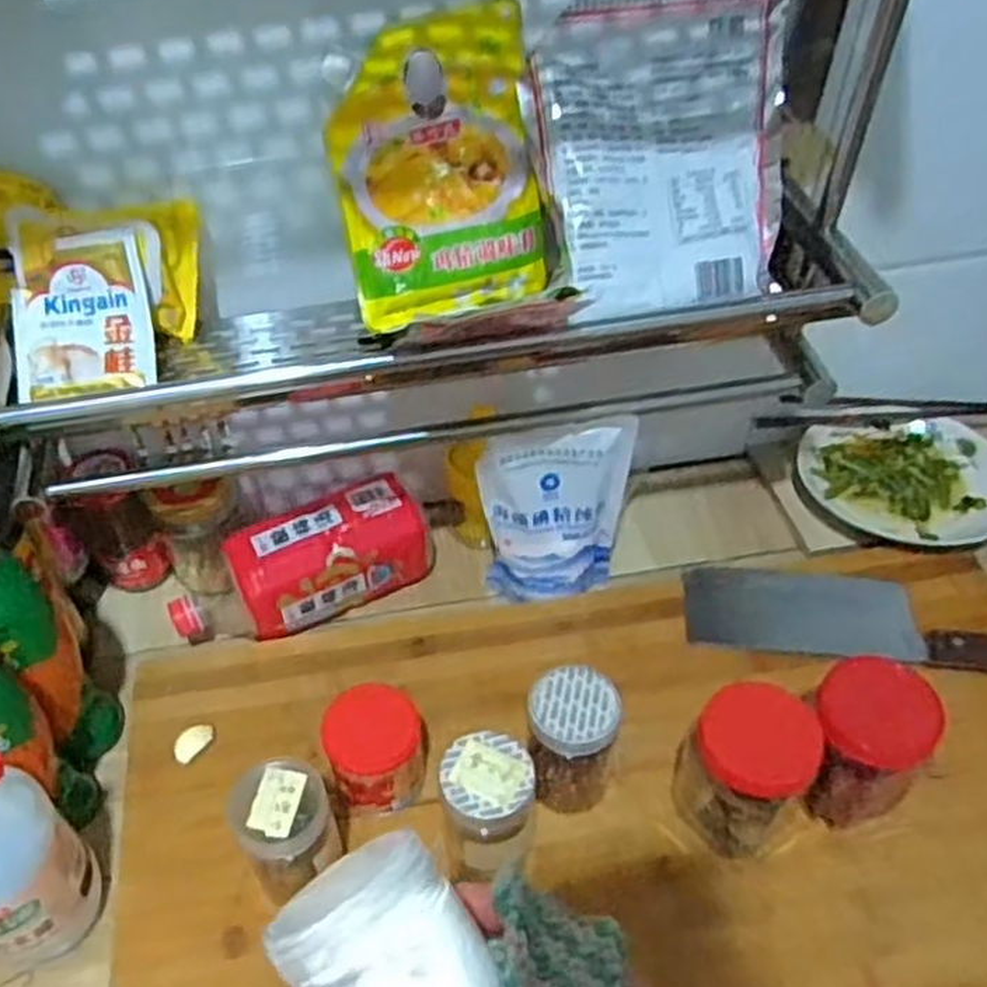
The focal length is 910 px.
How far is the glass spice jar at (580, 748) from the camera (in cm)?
60.7
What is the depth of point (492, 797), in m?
0.552
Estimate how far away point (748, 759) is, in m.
0.545
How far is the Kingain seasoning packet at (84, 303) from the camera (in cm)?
58.8
